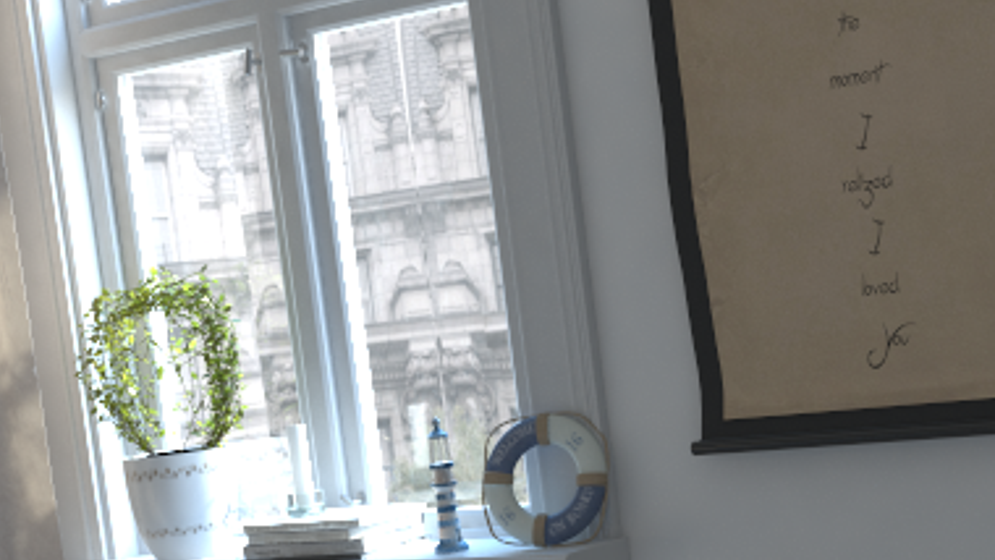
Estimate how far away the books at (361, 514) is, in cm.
423.9
